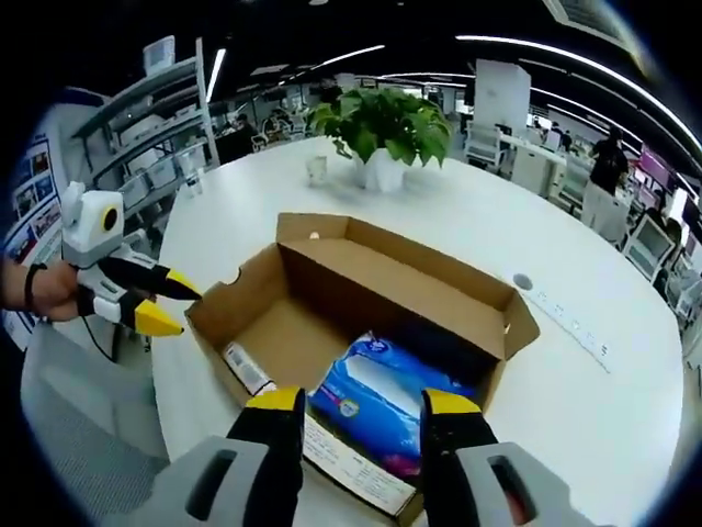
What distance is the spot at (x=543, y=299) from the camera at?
Around 31.4 centimetres
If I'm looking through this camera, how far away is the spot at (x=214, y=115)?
Around 358.0 centimetres
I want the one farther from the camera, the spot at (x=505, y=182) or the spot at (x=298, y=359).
The spot at (x=505, y=182)
